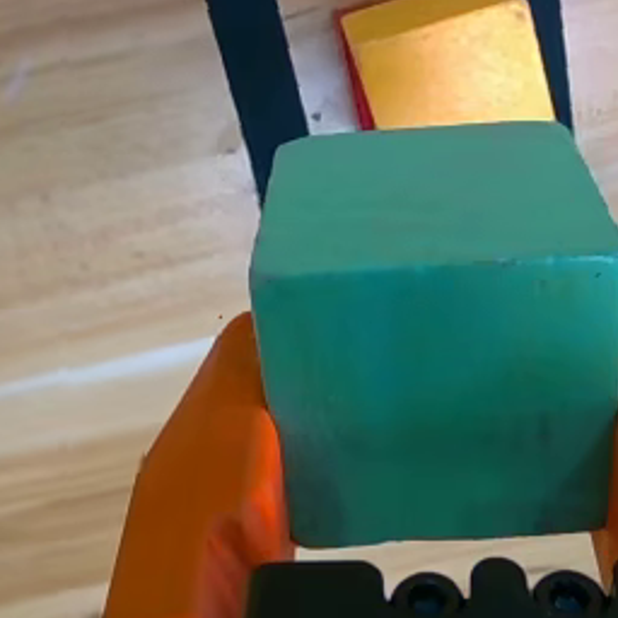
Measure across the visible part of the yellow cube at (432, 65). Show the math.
Actual span ~ 4.1 cm
Endpoints: (353, 83), (537, 42)
Span in the image = sqrt((537 - 353)**2 + (83 - 42)**2) = 189 px
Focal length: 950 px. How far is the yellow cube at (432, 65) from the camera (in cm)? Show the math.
Depth = focal length * actual span / span in the image = 950 * 4.1 / 189 = 20.6 cm
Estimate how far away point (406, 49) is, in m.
0.203
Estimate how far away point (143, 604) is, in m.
0.090
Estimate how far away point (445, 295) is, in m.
0.105
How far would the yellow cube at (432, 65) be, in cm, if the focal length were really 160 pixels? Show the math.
Depth = focal length * actual span / span in the image = 160 * 4.1 / 189 = 3.5 cm
